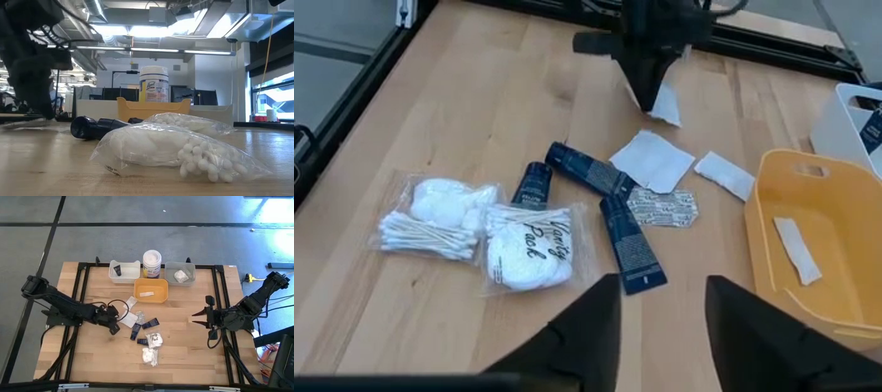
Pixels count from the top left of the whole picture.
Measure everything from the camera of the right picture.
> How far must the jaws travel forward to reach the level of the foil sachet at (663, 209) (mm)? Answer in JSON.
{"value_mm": 342}
